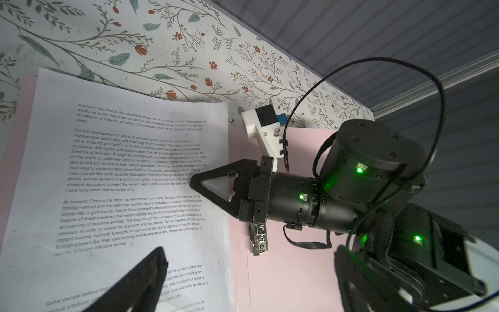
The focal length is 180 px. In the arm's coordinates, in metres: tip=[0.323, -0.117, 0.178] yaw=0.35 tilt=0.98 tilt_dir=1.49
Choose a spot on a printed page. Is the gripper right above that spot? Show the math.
Printed page: at (106, 202)
Going straight down, the gripper lands at: (178, 244)
Gap right in the image ≈ -0.084 m
Gap up in the image ≈ 0.042 m
Image right, in the arm's axes = (cos(yaw), sin(yaw)) = (cos(0.35), sin(0.35)) = (0.939, 0.343)
Image up, in the arm's axes = (-sin(yaw), cos(yaw)) = (-0.343, 0.939)
Move = gap right × image right + gap up × image up = -0.084 × (0.939, 0.343) + 0.042 × (-0.343, 0.939) = (-0.093, 0.011) m
Goal = tip + move = (0.323, -0.117) + (-0.093, 0.011) = (0.230, -0.106) m
Distance to move = √((-0.093)² + 0.011²) = 0.094 m
Lined up (within 0.02 m)? 0.094 ≥ 0.02, so no
